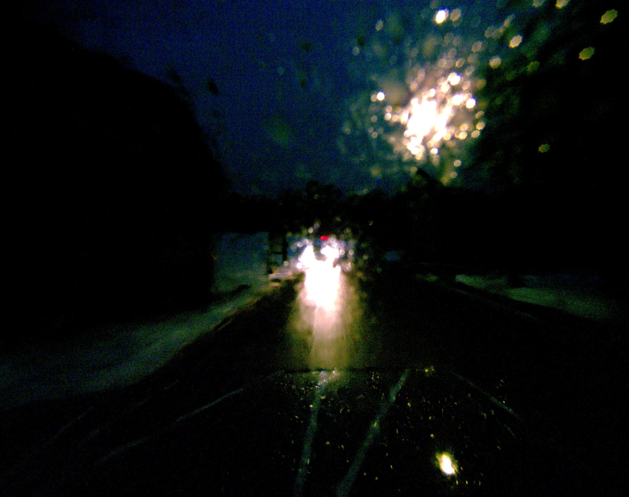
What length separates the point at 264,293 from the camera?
8.34 m

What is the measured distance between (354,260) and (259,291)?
1334 cm

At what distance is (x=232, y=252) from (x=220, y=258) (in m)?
3.78

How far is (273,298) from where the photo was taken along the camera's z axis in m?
7.92

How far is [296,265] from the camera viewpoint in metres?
17.9

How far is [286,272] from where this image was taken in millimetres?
13938

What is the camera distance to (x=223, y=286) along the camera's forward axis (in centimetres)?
1011

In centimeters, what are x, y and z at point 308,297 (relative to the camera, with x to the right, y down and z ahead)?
(-19, 156, 786)

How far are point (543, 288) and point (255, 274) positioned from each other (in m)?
12.5

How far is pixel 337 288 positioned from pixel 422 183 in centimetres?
2163

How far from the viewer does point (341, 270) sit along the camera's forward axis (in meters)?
13.9

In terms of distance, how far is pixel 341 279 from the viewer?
10.7 metres

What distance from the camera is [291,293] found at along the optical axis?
8.64 metres

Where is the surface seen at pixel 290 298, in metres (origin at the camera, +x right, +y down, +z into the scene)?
(-0.77, 1.59, 7.77)

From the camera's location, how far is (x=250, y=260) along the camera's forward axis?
18.9 m

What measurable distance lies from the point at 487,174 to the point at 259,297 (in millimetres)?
8014

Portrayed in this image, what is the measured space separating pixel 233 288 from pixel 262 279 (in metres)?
1.58

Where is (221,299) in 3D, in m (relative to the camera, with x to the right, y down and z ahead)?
(-3.06, 1.70, 8.23)
